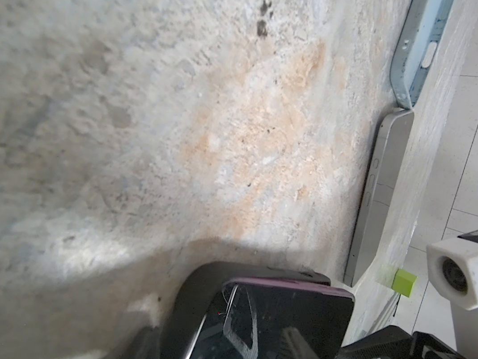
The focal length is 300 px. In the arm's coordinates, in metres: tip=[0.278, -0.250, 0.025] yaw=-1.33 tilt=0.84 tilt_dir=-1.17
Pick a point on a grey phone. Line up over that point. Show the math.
Grey phone: at (382, 191)
Spot straight below the gripper: (204, 333)
Gap right in the image ≈ 0.215 m
Gap up in the image ≈ -0.024 m (measured parallel to the ground, though from here the point appears above the landing spot)
Image right, in the arm's axes = (cos(yaw), sin(yaw)) = (cos(-1.33), sin(-1.33)) = (0.238, -0.971)
Image up, in the arm's axes = (-sin(yaw), cos(yaw)) = (0.971, 0.238)
Move = gap right * image right + gap up * image up = 0.215 * (0.238, -0.971) + (-0.024) * (0.971, 0.238) = (0.028, -0.214) m
Target = tip + move = (0.278, -0.250) + (0.028, -0.214) = (0.306, -0.464) m
Length of the move = sqrt(0.028^2 + (-0.214)^2) = 0.216 m
Lined up to begin with (within 0.02 m)? 0.216 >= 0.02, so no
